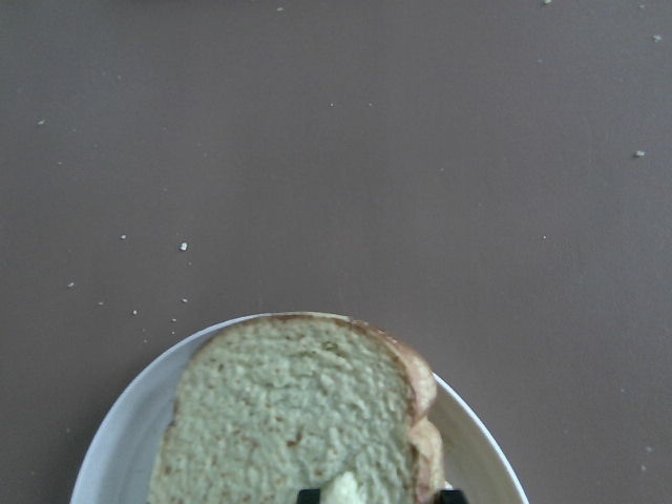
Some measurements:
Query: In this photo, does point column 410, row 156 lie less than 9.6 centimetres from the point the shot was taken from? Write 1 for yes and 0 for no.
Result: 0
Query: depth of point column 205, row 26
No need to be exact. Say it as you would aloud.
Result: Twenty-nine centimetres
Query: If you stretched a string from point column 368, row 197 straight to point column 162, row 406, how long would it be? No need to be exact. Say it as you would aloud.
Result: Fourteen centimetres
